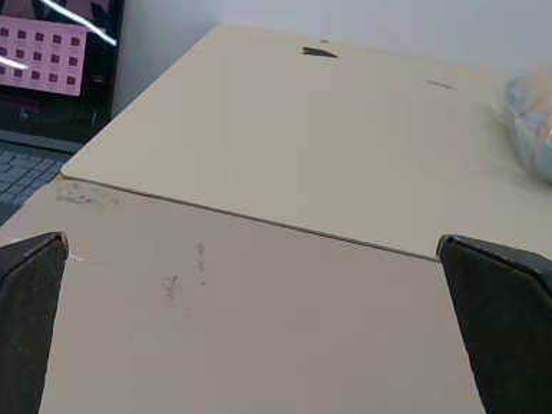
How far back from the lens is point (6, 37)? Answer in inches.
Roughly 24.0 inches.

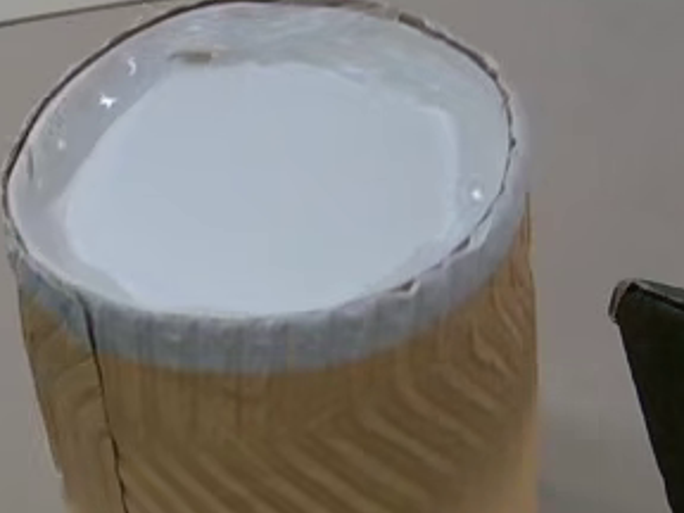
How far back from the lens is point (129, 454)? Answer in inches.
Roughly 3.5 inches.

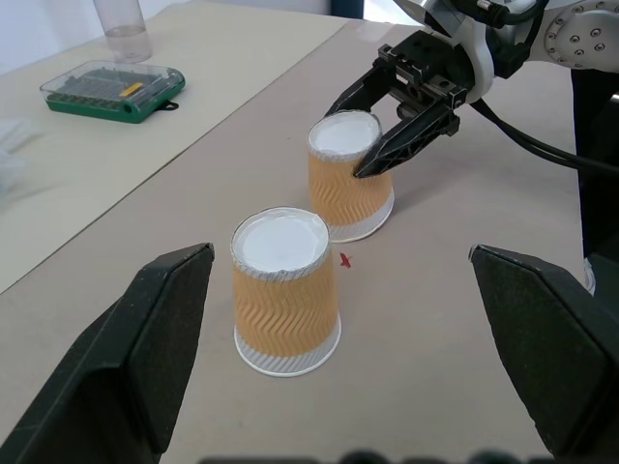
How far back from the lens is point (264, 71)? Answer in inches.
Roughly 22.1 inches.

